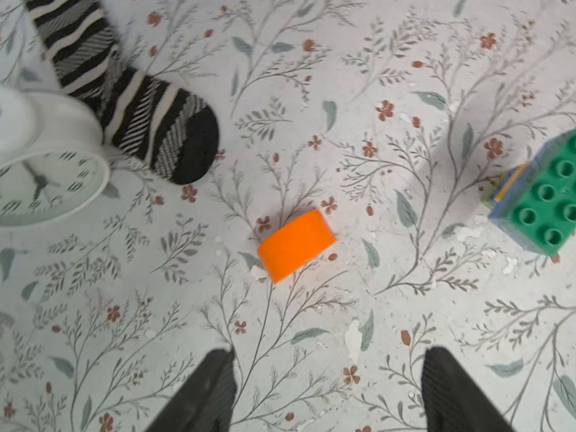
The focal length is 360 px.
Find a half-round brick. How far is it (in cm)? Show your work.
Location: (297, 244)
Edge pixels: (264, 266), (327, 223)
Span in pixels = sqrt((327 - 264)^2 + (266 - 223)^2) = 76 px
Physical span: about 6.1 cm
Distance = focal length * physical span / span in pixels = 360 * 6.1 / 76 = 28.9 cm
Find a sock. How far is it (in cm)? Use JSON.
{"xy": [111, 71], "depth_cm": 35.3}
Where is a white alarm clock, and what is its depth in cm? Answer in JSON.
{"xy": [40, 182], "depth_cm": 29.0}
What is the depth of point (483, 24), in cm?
30.9
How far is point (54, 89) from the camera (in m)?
0.37
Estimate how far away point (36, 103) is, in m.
0.28
